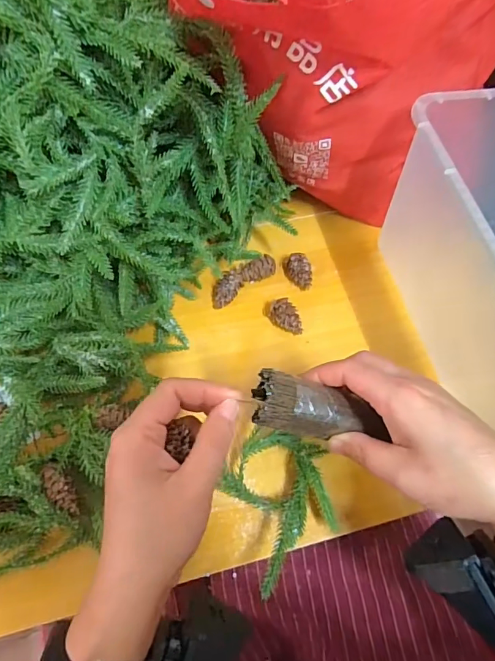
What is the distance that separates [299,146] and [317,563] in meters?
0.365

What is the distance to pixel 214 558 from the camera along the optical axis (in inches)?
13.28

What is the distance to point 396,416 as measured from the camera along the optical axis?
0.796 feet

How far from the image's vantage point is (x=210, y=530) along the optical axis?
344 millimetres

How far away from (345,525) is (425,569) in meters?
0.100

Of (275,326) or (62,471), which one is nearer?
(62,471)

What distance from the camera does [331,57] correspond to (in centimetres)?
30.9

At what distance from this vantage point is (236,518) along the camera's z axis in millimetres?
349

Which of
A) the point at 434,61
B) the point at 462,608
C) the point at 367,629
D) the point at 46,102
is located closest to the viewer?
the point at 462,608

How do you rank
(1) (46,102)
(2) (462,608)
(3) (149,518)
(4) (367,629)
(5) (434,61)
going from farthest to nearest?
(4) (367,629)
(5) (434,61)
(1) (46,102)
(2) (462,608)
(3) (149,518)

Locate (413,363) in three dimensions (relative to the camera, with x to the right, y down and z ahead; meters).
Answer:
(0.155, 0.031, 0.418)

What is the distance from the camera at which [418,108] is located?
325 mm

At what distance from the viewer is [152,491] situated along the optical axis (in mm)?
220

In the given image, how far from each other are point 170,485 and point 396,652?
11.03 inches

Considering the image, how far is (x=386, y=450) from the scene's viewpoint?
0.253 m

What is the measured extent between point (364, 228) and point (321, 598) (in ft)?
1.140

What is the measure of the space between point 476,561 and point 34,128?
360 millimetres

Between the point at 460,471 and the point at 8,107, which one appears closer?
the point at 460,471

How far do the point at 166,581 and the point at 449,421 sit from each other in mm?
164

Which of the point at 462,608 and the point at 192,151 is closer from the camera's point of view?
the point at 462,608

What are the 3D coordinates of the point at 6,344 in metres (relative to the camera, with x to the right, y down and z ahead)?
(-0.176, 0.010, 0.325)

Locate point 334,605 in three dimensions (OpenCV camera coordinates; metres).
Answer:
(0.076, 0.239, 0.388)

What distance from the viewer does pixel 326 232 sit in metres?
0.479
